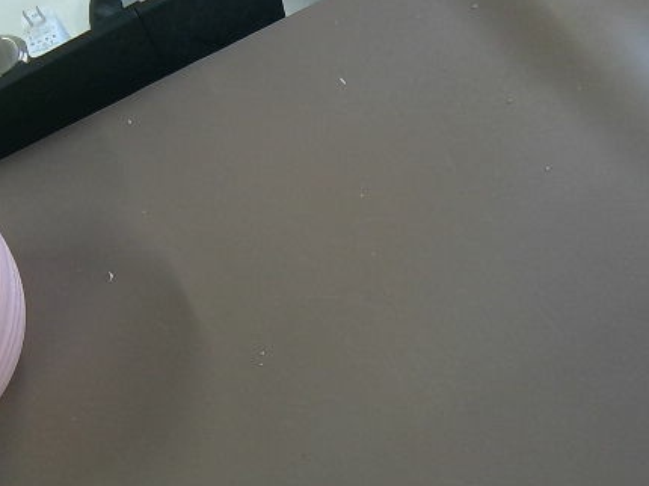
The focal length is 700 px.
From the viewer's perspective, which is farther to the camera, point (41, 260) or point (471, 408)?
point (41, 260)

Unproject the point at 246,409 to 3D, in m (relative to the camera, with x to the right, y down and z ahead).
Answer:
(-0.049, 0.105, 0.435)

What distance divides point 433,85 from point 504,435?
9.90 inches

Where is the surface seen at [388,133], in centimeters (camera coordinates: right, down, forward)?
(4.5, -7.7, 50.3)

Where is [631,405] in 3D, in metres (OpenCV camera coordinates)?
(0.180, 0.095, 0.410)

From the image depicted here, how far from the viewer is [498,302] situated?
444 mm

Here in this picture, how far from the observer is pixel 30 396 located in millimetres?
455

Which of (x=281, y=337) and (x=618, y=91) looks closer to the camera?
(x=281, y=337)

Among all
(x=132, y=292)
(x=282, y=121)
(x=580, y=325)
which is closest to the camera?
(x=580, y=325)

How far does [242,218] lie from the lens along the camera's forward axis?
49.0 cm

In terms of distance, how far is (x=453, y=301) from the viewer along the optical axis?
448 mm

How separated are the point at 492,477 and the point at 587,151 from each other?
8.92 inches

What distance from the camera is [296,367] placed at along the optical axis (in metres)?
0.442

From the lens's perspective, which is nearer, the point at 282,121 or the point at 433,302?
the point at 433,302

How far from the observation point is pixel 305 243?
0.476 m

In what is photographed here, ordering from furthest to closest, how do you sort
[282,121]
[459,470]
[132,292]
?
[282,121], [132,292], [459,470]

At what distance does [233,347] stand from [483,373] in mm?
159

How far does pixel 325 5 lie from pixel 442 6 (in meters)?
0.090

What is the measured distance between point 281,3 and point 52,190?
8.96 inches

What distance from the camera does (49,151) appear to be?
531mm

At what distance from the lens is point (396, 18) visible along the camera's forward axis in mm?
542

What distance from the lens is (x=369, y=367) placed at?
43.7 centimetres

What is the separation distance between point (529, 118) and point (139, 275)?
0.954 feet
